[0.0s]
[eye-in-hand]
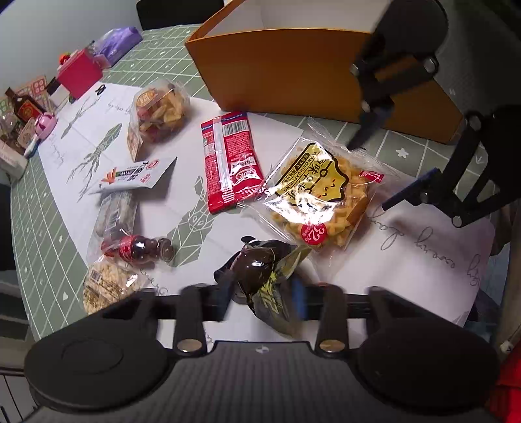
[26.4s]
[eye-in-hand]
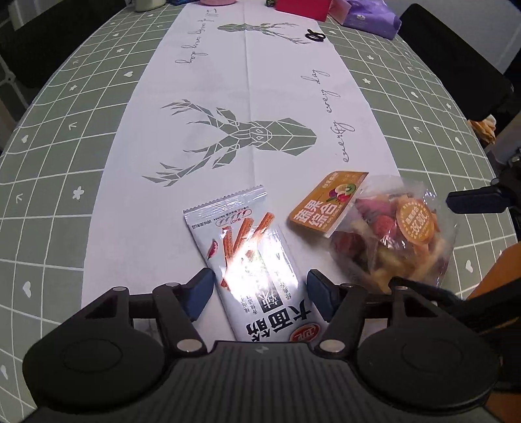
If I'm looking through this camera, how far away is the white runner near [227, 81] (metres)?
0.252

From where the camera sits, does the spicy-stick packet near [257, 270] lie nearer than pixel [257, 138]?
yes

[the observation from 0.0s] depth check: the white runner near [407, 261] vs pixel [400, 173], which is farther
pixel [400, 173]

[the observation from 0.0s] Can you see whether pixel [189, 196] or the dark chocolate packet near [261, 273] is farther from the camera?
pixel [189, 196]

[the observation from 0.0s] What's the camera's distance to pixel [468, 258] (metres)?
0.160

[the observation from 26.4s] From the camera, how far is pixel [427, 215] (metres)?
0.129

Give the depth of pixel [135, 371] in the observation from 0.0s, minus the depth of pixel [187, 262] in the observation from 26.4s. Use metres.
-0.120

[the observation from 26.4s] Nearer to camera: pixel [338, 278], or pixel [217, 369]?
pixel [217, 369]

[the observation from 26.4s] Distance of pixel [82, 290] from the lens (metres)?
0.144

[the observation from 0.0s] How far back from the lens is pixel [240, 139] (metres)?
0.261

